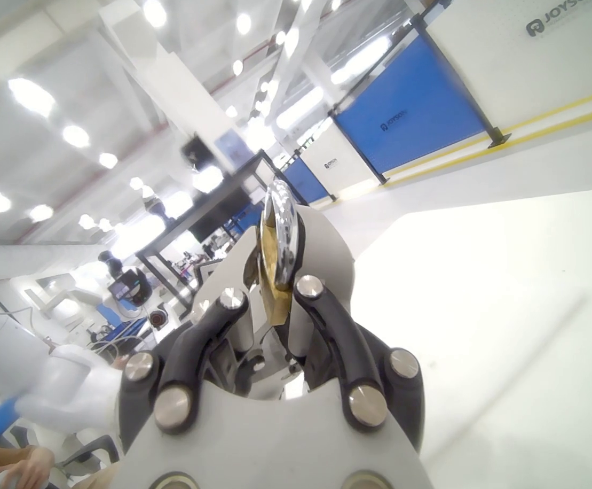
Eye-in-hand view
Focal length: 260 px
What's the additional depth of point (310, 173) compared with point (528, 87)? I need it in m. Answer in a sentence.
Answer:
The additional distance from the camera to point (310, 173), beyond point (528, 87), is 2.58 m.
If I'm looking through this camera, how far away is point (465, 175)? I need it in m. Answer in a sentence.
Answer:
From the lens, point (465, 175) is about 1.96 m away.
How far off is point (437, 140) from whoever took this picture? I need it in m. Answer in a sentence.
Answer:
Point (437, 140) sits 2.41 m from the camera.
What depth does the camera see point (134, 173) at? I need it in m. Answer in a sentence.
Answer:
The camera sees point (134, 173) at a depth of 4.99 m.
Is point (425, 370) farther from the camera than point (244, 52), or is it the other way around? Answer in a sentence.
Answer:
Ranking point (425, 370) and point (244, 52) by depth, the farther comes out as point (244, 52).
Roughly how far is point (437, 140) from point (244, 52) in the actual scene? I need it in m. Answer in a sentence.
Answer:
The actual distance between point (437, 140) and point (244, 52) is close to 4.06 m.
